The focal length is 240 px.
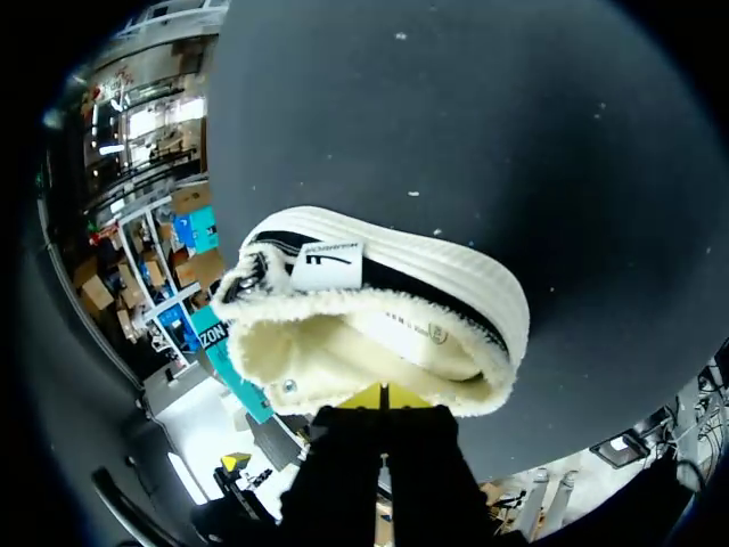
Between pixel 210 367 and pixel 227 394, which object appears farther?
pixel 227 394

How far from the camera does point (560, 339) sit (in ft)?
0.327

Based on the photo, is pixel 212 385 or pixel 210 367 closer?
pixel 210 367

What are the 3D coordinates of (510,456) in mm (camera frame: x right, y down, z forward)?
(124, 158, 163)

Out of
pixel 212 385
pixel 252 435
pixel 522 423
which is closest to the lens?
pixel 522 423

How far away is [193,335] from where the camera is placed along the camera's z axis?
2.518 m

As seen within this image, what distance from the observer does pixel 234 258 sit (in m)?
0.415

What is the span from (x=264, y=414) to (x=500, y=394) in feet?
2.459

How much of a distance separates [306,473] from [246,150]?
1.004 ft

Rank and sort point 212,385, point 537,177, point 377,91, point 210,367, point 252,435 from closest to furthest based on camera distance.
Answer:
point 537,177 → point 377,91 → point 210,367 → point 252,435 → point 212,385

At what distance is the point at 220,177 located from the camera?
0.308m

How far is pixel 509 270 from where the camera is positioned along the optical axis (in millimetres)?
106

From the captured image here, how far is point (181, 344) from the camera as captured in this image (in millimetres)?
2458

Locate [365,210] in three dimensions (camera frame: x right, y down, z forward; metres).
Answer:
(-0.010, -0.052, 0.149)

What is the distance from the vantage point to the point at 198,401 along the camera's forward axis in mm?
2482

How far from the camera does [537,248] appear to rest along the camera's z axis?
0.092 m

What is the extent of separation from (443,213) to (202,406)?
12.915ft

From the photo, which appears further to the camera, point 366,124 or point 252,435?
point 252,435

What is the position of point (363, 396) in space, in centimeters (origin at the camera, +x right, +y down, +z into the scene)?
(-0.7, 4.4, 9.4)

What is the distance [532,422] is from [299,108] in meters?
0.299

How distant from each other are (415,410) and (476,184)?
0.101 metres

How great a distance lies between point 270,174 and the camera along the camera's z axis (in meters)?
0.202

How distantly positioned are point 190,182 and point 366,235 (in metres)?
2.770
